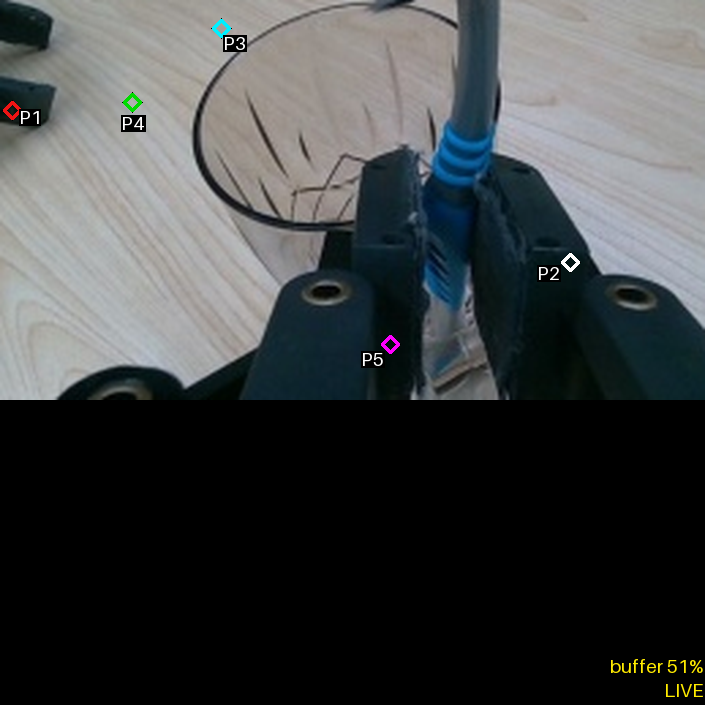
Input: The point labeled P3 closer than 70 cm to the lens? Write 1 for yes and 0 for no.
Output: 1
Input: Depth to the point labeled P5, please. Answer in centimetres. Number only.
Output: 8.0
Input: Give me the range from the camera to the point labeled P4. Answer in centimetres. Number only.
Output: 31.9
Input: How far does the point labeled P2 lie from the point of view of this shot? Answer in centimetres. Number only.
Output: 7.3
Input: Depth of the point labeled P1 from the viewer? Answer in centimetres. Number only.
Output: 30.1
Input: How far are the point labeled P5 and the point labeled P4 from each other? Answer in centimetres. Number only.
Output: 27.7
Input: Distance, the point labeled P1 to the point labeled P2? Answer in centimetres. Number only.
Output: 30.3
